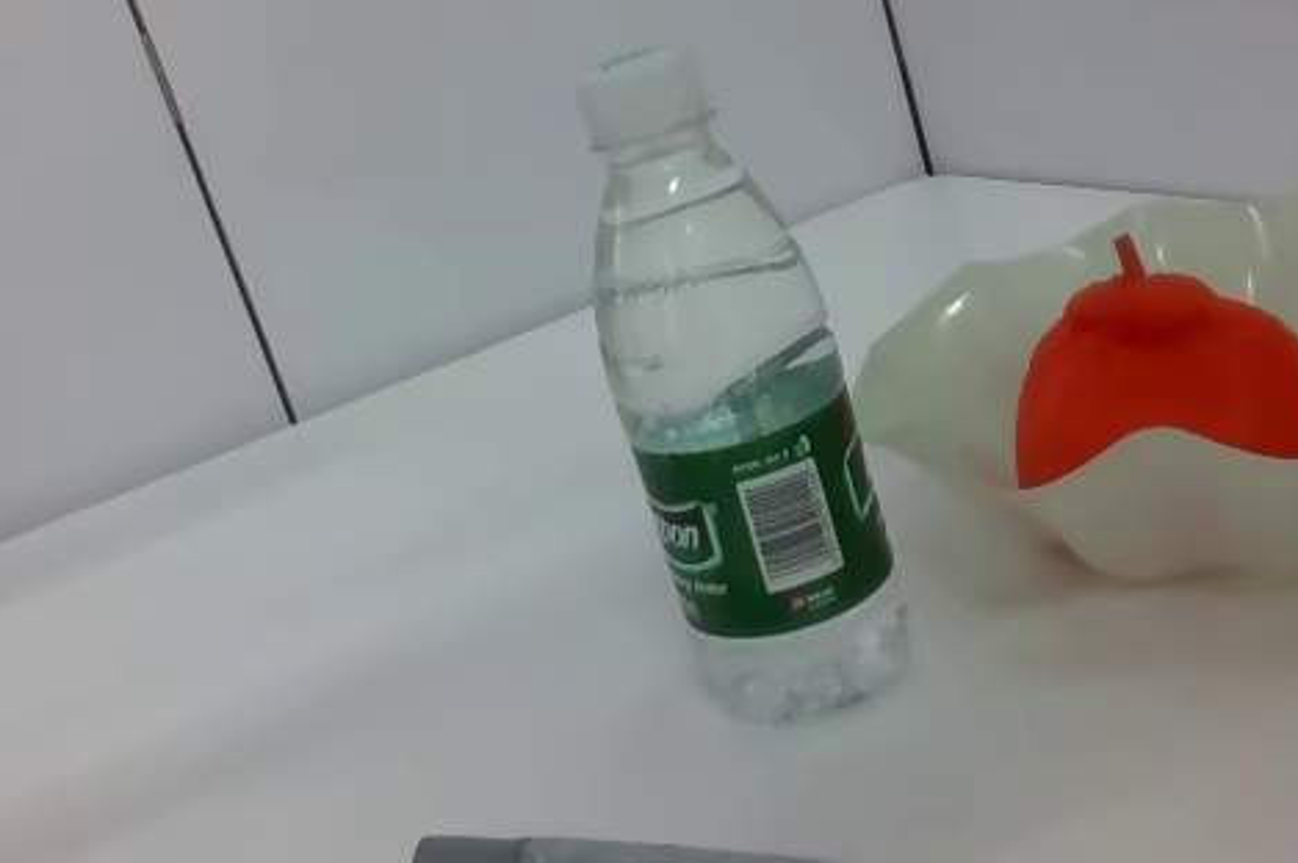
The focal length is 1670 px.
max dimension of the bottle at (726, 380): 177 mm
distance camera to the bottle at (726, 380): 416 mm
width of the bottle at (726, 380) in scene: 58 mm
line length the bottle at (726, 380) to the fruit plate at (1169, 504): 113 mm
